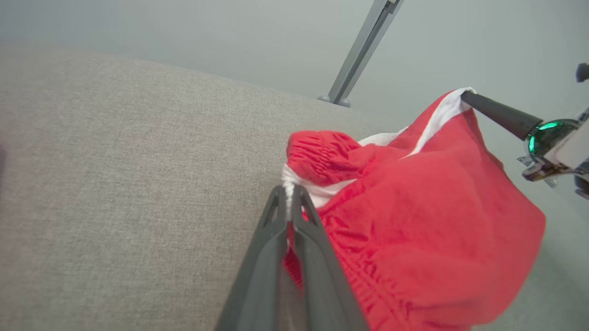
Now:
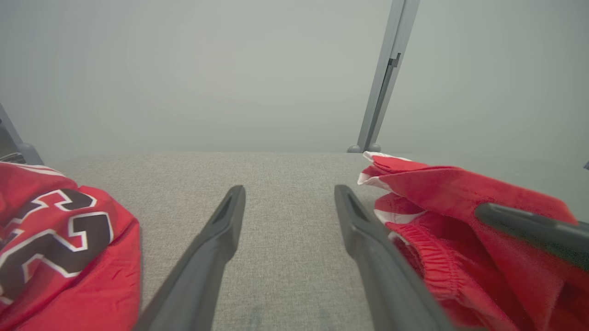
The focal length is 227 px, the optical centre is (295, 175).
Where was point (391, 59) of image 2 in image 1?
[389, 2]
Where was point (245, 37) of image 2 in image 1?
out of view
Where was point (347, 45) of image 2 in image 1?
out of view
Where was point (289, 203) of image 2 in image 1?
[244, 149]
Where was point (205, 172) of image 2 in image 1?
[130, 84]
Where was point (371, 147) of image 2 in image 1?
[341, 102]
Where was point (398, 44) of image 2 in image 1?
out of view
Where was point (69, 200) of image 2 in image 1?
out of view
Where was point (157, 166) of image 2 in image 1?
[55, 61]
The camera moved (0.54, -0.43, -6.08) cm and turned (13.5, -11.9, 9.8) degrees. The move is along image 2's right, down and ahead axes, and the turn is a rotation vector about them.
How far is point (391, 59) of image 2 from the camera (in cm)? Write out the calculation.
In image 1: (389, 2)
Lens distortion: too large to triangulate
Estimated depth ~ 59.0 cm
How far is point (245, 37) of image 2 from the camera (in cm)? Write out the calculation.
In image 1: out of view, so can't triangulate
Estimated depth ~ 51.6 cm
